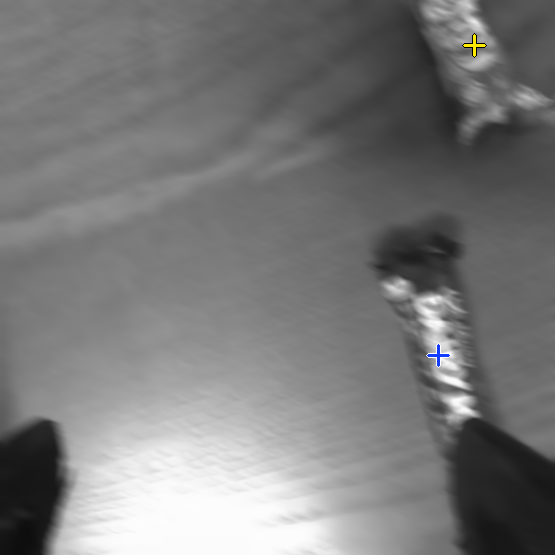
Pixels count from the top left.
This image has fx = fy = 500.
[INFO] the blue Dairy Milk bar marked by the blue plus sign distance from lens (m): 0.205
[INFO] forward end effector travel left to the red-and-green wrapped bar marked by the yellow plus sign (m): 0.150
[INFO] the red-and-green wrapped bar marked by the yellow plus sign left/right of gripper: right
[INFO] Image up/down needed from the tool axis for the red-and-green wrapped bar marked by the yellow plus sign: up
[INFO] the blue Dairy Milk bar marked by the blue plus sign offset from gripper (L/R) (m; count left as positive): -0.077
